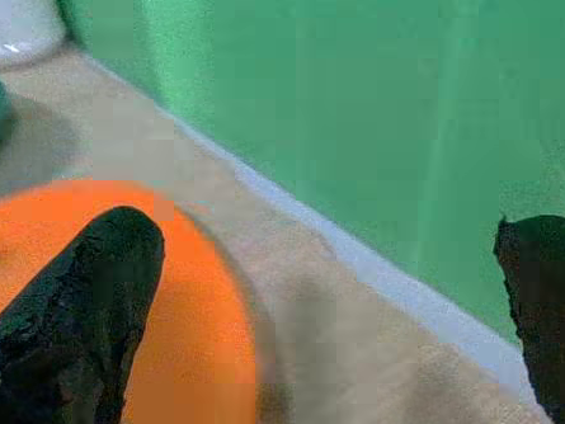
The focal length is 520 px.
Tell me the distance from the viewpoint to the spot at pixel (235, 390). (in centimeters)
16.9

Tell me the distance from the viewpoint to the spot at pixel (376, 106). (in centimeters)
19.6

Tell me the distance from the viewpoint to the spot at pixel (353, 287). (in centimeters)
21.7

